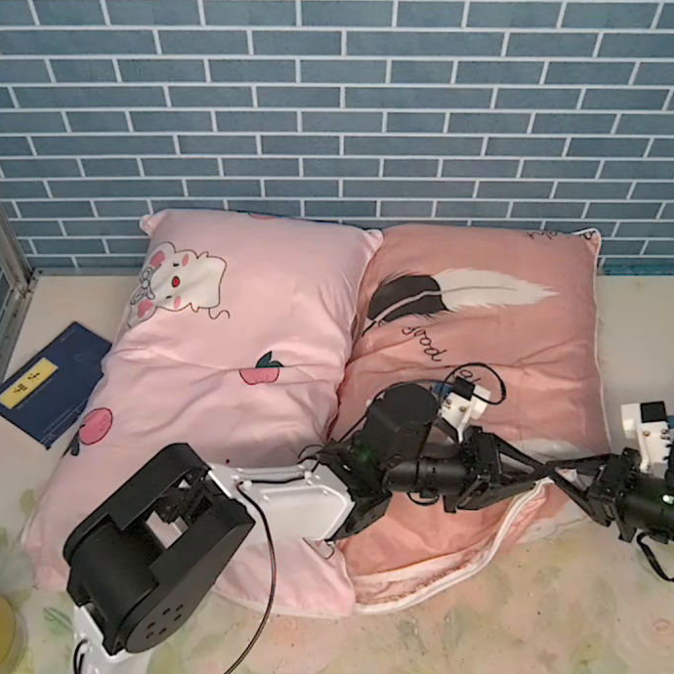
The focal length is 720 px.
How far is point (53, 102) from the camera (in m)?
1.02
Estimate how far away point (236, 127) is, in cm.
105.8
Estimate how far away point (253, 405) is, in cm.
92.3
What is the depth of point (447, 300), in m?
1.09
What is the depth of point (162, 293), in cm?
103.7
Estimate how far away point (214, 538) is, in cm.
50.4
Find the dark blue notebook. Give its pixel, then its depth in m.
(51, 390), 1.075 m
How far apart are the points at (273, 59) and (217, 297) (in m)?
0.34
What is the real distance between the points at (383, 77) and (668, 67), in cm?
38.8
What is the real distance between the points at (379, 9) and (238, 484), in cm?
66.1
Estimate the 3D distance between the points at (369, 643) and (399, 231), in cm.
63.3
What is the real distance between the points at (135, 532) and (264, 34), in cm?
68.6
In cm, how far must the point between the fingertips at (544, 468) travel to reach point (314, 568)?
28.6
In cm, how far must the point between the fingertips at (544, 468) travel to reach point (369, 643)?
29.2
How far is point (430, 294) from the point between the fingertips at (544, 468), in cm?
35.9
